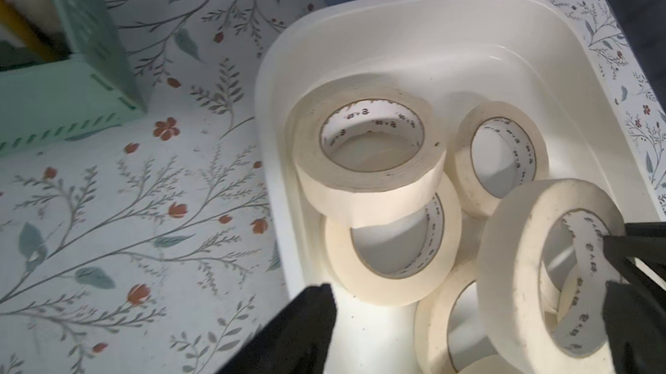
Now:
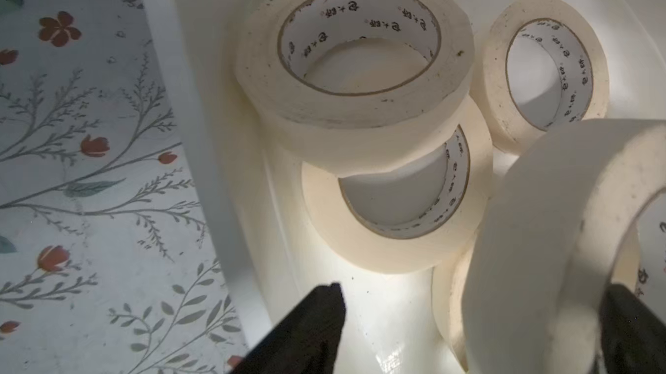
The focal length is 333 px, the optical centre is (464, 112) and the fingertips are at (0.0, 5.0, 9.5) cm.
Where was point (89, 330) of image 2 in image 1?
[154, 353]
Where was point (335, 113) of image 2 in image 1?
[357, 182]
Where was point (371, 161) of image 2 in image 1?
[376, 216]
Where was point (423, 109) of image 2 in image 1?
[412, 180]
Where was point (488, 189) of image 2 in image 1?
[458, 243]
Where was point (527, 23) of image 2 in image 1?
[486, 120]
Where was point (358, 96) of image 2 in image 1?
[371, 172]
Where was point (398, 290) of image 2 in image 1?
[389, 326]
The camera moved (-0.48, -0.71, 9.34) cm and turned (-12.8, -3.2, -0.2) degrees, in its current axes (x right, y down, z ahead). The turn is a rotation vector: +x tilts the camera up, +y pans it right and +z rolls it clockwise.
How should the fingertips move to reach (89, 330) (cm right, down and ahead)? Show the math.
In image 1: (154, 353)
Lens distortion: small
Corrected for the turn = (154, 353) rotated by (12.8, 3.2, 0.2) degrees = (219, 246)
Shift in x = 219 - 89 = 130 px
Pixels from centre = 219 - 464 = -245 px
Depth = (focal length * move right - pixels from centre * move ahead) / shift = (333 * (-0.48) - (-245) * 9.34) / 130 = (-159.84 - (-2288.3)) / 130 = 2128.46 / 130 = 16.4 cm
Right of the camera ~ -18.6 cm
Down from the camera ~ 10.1 cm
From the fingertips = (right, down, depth) - fingertips = (-18.6, 10.1, 16.4) - (0.0, 5.0, 9.5) = (-18.6, 5.1, 6.9) cm
Between the fingers? no
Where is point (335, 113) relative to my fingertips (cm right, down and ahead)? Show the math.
In image 1: (357, 182)
Lens distortion: small
Corrected for the turn = (357, 182) rotated by (12.8, 3.2, 0.2) degrees = (379, 106)
Shift in x = 379 - 335 = 44 px
Pixels from centre = 379 - 464 = -85 px
Depth = (focal length * move right - pixels from centre * move ahead) / shift = (333 * (-0.48) - (-85) * 9.34) / 44 = (-159.84 - (-793.9)) / 44 = 634.06 / 44 = 14.4 cm
Right of the camera = (x - centre x) * depth / focal length = (335 - 464) * 14.4 / 333 = -5.6 cm
Down from the camera = (y - centre y) * depth / focal length = (113 - 112) * 14.4 / 333 = 0.0 cm
From the fingertips = (right, down, depth) - fingertips = (-5.6, 0.0, 14.4) - (0.0, 5.0, 9.5) = (-5.6, -5.0, 4.9) cm
Between the fingers? no
